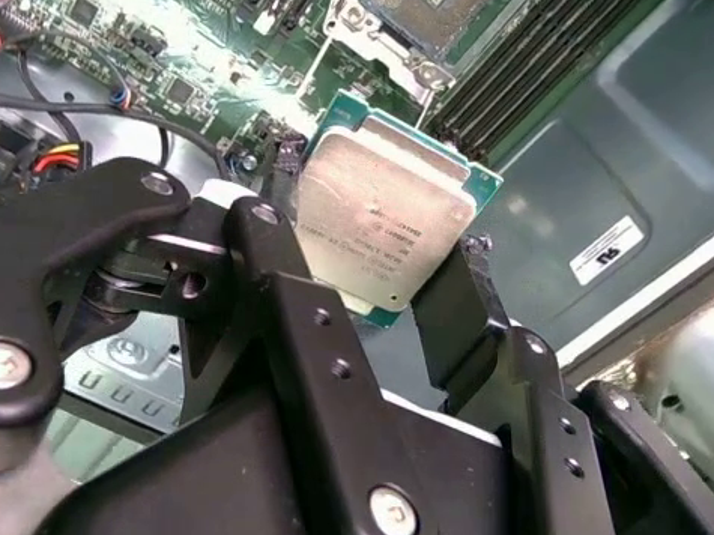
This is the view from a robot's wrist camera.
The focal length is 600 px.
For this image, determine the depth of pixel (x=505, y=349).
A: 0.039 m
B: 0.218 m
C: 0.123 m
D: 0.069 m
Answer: C
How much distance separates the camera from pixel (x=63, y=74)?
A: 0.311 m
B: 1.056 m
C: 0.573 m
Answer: A
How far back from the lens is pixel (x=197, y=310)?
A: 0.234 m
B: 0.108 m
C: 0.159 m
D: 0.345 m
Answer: B
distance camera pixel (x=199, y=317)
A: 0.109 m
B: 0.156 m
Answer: A
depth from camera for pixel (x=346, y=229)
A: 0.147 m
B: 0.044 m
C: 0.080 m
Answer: A
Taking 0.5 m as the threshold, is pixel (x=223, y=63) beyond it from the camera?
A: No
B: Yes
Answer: A
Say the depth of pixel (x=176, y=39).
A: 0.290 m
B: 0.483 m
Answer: A
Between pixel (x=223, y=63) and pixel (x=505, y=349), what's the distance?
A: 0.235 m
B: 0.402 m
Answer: A
